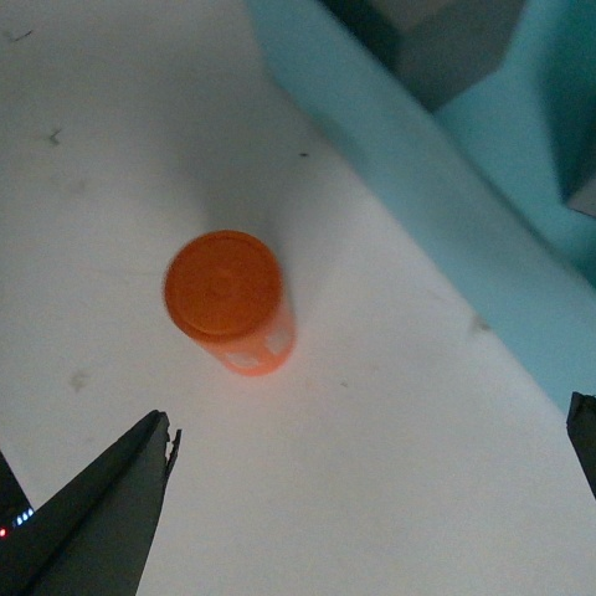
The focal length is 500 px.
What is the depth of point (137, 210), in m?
0.280
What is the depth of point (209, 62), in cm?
30.6
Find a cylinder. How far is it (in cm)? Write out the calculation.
Pixel: (227, 299)
Edge pixels: (196, 342), (277, 261)
Span in the image = √((277 - 196)² + (342 - 261)²) = 115 px
Actual span ≈ 4.3 cm
Depth = focal length · actual span / span in the image = 500 · 4.3 / 115 = 18.7 cm
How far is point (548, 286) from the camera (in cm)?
17.5
